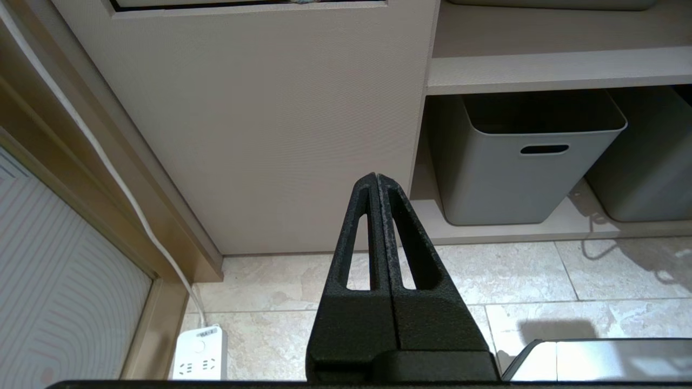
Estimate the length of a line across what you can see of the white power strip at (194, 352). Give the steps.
Real size ≈ 9.8 cm
Opposite edges: (175, 352), (226, 353)
Size in pixels = √((226 - 175)² + (353 - 352)²) = 51 px
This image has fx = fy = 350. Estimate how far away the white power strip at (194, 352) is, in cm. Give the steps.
Distance from the camera = focal length × real size / size in pixels = 350 × 9.8 / 51 = 67.3 cm
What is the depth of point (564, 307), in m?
0.74
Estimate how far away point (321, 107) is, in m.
0.48
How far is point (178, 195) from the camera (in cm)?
62.0
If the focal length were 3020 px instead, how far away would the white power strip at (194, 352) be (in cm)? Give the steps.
Distance from the camera = focal length × real size / size in pixels = 3020 × 9.8 / 51 = 580.3 cm
